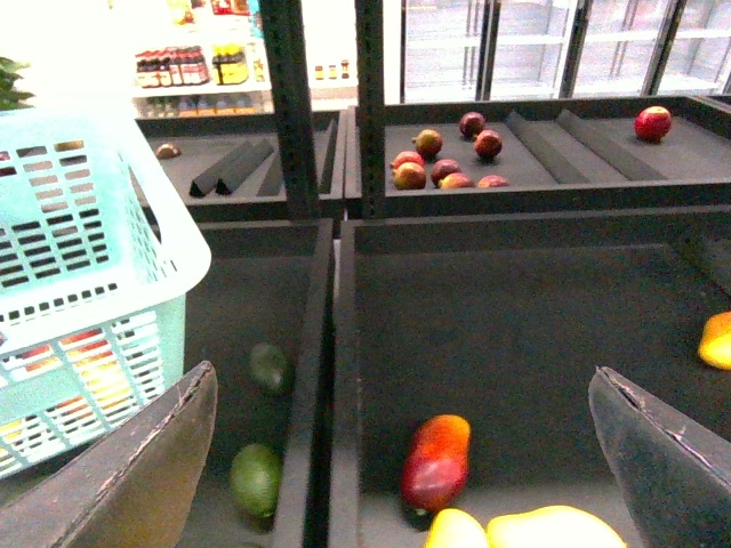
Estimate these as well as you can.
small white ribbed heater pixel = Not found
